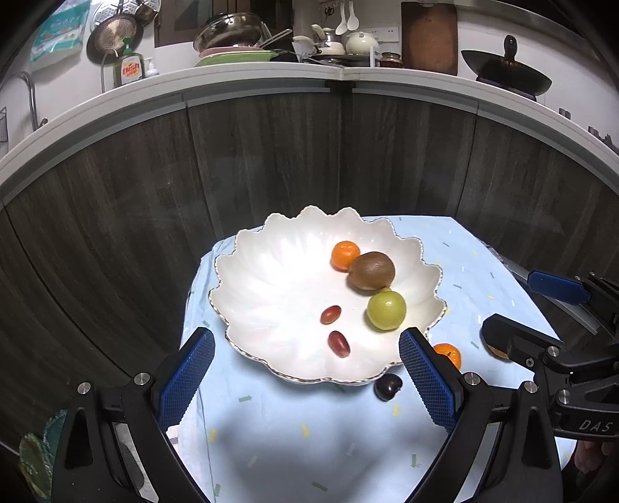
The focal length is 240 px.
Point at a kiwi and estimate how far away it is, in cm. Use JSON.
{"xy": [370, 271], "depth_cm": 29.8}
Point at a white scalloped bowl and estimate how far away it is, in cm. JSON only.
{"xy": [278, 280], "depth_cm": 34.6}
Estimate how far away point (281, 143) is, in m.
0.52
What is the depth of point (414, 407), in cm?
20.3
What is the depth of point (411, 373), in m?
0.09
